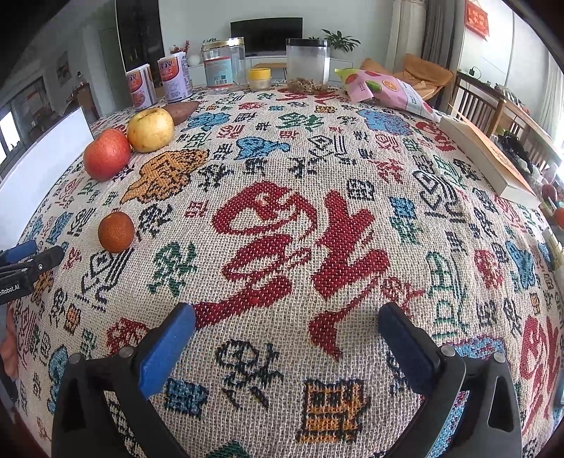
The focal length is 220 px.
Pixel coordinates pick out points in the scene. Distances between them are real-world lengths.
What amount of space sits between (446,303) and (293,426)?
0.115 m

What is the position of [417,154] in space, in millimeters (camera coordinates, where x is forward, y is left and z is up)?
(211, -159, 106)

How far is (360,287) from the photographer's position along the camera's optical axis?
11.9 centimetres

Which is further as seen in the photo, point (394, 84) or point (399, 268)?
point (394, 84)

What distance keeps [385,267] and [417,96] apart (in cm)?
40.0

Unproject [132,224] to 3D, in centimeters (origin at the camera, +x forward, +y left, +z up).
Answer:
(13.5, 11.7, 1.4)

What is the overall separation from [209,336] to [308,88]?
16.49 inches

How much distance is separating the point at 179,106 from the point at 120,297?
288 mm

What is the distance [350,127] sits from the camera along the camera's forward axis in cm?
24.5

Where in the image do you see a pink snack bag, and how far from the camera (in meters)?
[384, 88], 0.282 meters

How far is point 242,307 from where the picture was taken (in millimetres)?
114

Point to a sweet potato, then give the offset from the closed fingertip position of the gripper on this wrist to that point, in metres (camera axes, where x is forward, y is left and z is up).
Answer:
(182, 109), offset (0.128, 0.157, 0.238)

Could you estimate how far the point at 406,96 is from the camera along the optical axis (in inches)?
11.31

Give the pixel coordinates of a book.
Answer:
(490,159)

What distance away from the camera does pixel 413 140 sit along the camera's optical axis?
23.0cm

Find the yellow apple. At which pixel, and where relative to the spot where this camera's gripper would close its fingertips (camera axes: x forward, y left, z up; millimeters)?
(151, 129), offset (68, 161, 171)

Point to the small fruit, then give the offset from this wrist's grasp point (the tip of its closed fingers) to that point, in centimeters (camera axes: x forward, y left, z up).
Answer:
(115, 231), offset (-0.9, 12.2, 4.4)

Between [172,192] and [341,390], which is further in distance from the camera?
[172,192]

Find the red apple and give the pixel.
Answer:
(106,154)

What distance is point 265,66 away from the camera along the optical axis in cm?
183.4

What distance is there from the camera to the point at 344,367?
0.093m

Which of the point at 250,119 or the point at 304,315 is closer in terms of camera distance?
the point at 304,315

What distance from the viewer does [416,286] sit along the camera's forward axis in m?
0.116
